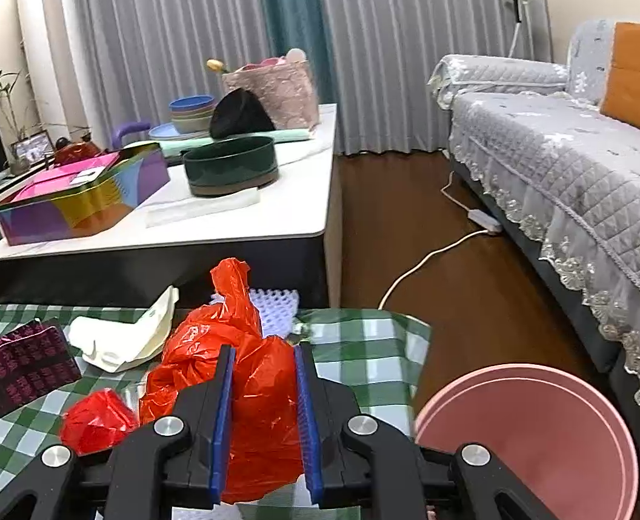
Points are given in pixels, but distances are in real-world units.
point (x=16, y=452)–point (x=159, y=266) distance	28 cm.
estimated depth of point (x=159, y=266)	41 cm.
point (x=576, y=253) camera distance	65 cm.
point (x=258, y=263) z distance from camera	40 cm.
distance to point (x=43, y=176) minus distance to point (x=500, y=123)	-48 cm.
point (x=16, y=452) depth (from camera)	24 cm.
